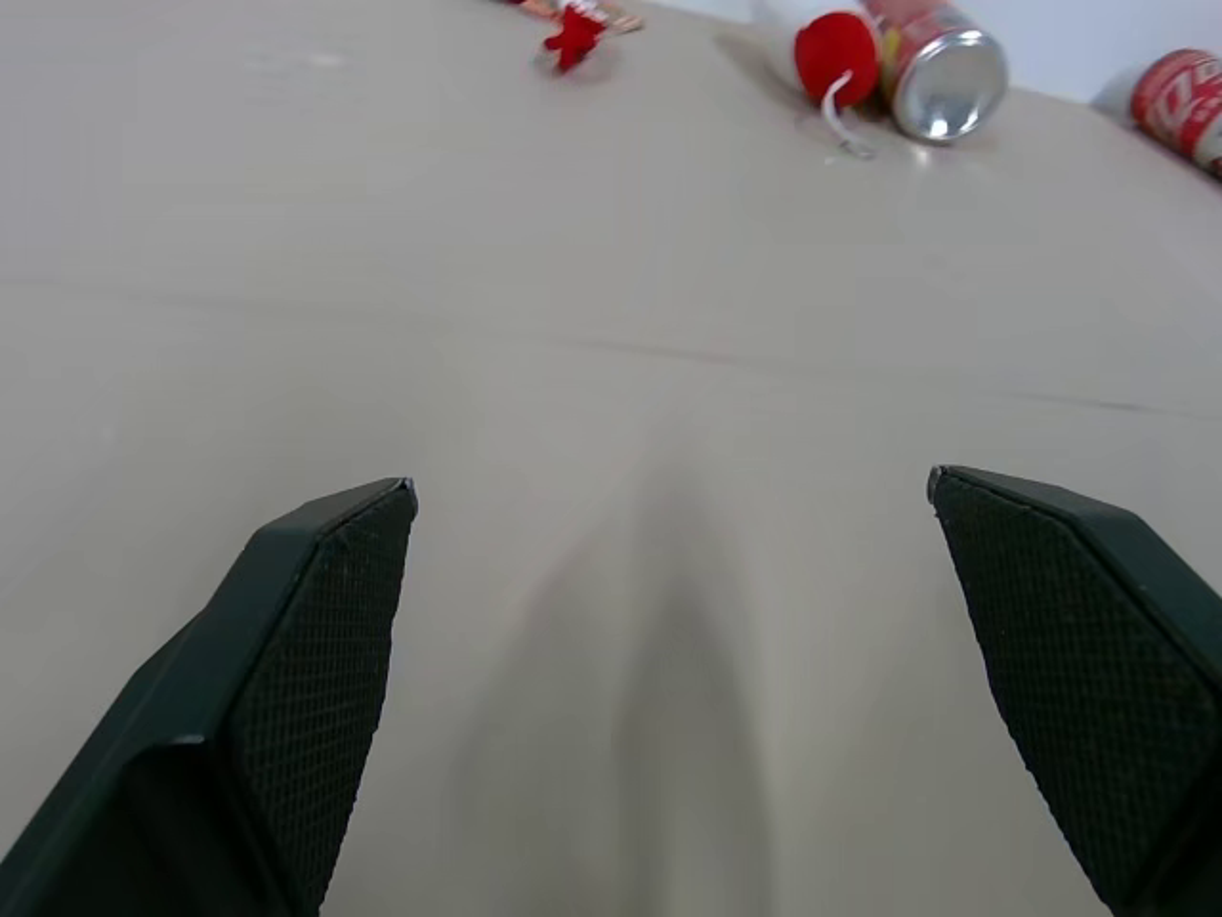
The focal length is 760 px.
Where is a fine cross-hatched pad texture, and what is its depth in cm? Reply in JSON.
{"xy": [323, 652], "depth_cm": 7.0}
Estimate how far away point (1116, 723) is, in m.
0.065
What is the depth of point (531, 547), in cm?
15.4
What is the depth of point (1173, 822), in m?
0.060
